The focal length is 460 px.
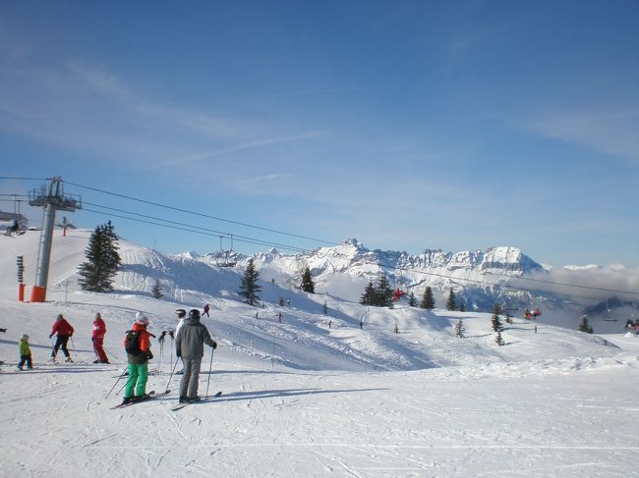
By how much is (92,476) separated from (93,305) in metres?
28.3

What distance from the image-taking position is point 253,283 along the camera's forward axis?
234 feet

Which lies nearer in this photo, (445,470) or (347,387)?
(445,470)

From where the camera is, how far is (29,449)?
7539 mm

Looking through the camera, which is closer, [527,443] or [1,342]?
[527,443]

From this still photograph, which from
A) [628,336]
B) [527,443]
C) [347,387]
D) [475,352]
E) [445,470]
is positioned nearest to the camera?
[445,470]

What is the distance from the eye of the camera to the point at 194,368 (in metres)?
10.1

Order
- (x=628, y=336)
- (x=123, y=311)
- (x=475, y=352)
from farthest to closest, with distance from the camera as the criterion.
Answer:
(x=628, y=336)
(x=475, y=352)
(x=123, y=311)

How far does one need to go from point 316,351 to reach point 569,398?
25.1 meters

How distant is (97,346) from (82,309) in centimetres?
1571

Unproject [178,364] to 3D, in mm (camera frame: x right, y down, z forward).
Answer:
(-5486, 4893, 17766)

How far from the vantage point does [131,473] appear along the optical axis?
6.56 meters

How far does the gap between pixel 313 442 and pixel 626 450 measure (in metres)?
5.15

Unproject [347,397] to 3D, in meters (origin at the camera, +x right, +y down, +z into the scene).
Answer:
(0.68, 3.84, 11.07)

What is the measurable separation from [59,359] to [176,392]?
810 cm

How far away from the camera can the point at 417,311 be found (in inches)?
3024

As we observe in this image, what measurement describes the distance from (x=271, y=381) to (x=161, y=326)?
1836 centimetres

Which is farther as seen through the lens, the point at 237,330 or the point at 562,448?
the point at 237,330

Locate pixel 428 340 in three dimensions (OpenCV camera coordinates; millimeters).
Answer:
(13687, 12758, 57562)

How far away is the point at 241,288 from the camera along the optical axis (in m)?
73.8

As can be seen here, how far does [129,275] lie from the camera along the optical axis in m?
67.2

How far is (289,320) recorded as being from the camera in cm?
5041

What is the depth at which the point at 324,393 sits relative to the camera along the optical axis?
11688 millimetres
